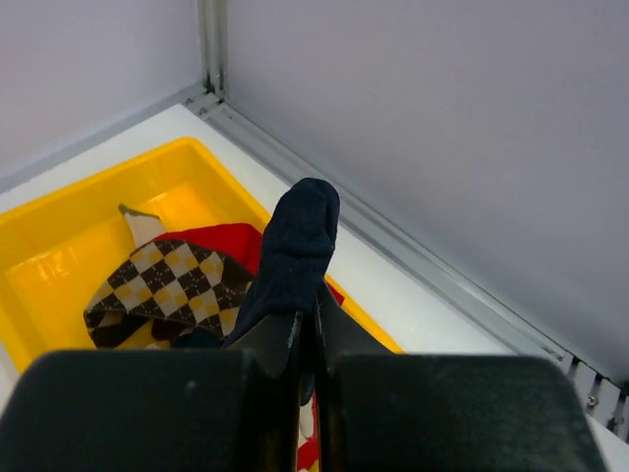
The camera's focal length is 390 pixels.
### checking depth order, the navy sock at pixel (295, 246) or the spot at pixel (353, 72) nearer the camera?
the navy sock at pixel (295, 246)

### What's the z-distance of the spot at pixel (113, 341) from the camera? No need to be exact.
approximately 345 mm

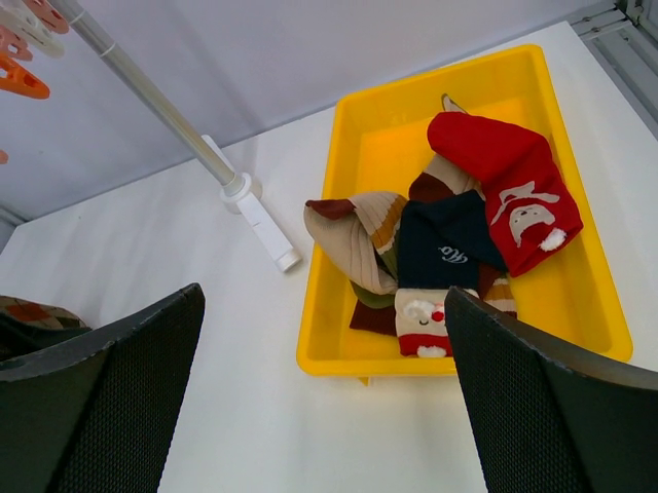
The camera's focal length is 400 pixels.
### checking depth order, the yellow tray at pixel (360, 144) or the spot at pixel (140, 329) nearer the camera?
the spot at pixel (140, 329)

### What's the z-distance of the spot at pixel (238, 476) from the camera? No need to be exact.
approximately 372 mm

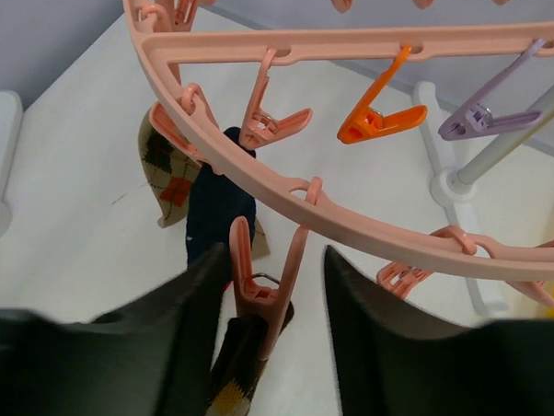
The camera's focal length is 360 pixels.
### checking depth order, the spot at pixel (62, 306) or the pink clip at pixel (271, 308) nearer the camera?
the pink clip at pixel (271, 308)

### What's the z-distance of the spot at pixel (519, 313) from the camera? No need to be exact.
approximately 463 mm

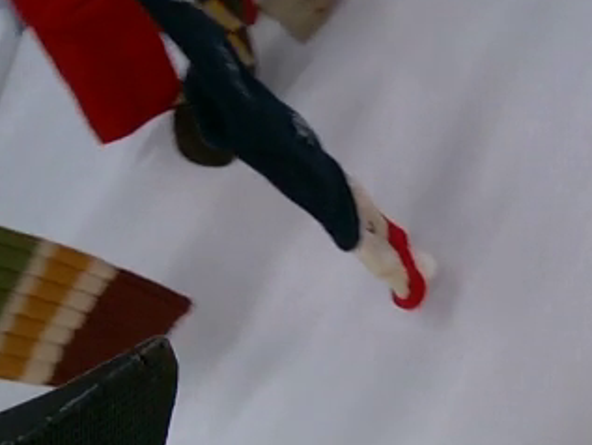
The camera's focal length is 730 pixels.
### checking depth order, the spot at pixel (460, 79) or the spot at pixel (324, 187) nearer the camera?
the spot at pixel (324, 187)

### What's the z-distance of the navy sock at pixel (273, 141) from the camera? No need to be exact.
approximately 288 mm

